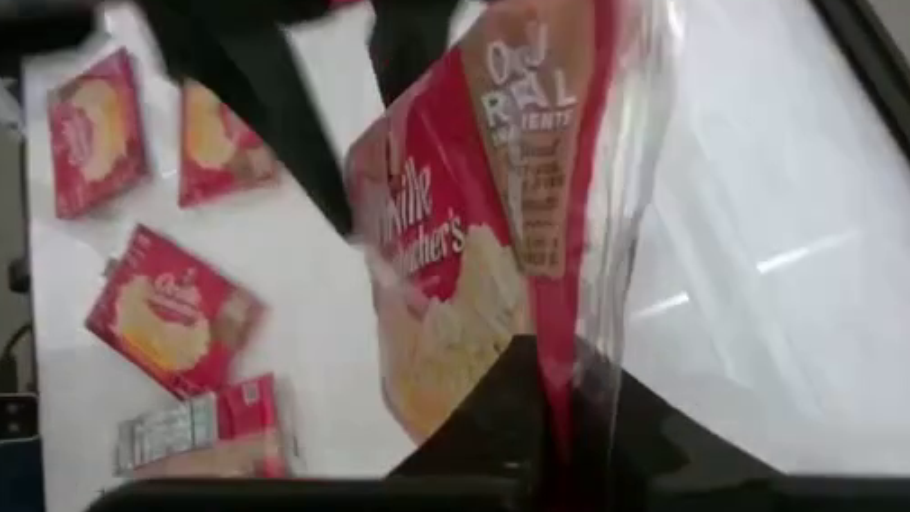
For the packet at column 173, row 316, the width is 10 centimeters.
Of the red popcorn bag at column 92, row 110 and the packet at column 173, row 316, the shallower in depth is the packet.
